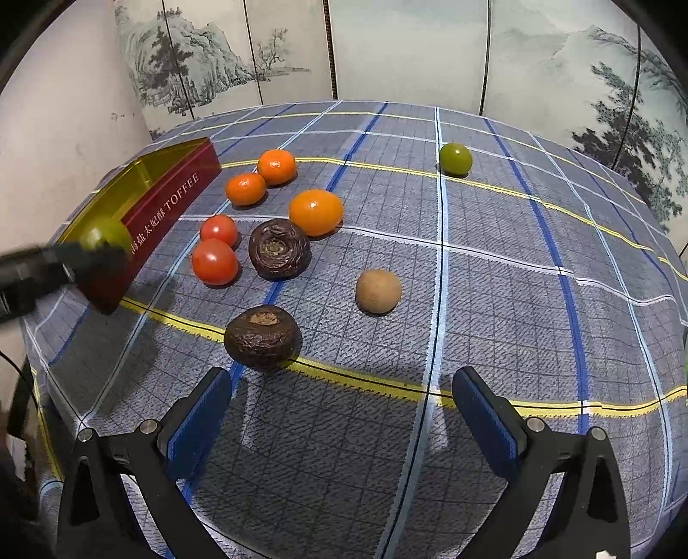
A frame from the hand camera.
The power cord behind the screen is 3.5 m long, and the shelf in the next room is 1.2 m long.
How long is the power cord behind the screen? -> The power cord behind the screen is 3.5 m long.
For my depth test, please say which of the small green fruit located at <455, 158> and the dark wrinkled fruit located at <262, 338> is the farther object. Tell me briefly. -> The small green fruit, it's more distant.
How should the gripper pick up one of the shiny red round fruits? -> Close the fingers gently around its sides so the skin doesn't split.
which one closer to camera, the tin located at <172, 202> or the blue plaid cloth located at <495, 280>? Tell me briefly. -> Closer: the blue plaid cloth
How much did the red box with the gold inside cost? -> Can't tell from the photo.
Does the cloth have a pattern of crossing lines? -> Yes, it does.
How far away does the brown fruit located at <379, 291> sit from the point where this was shot? Tell me briefly. -> Roughly 5.5 inches from the viewpoint.
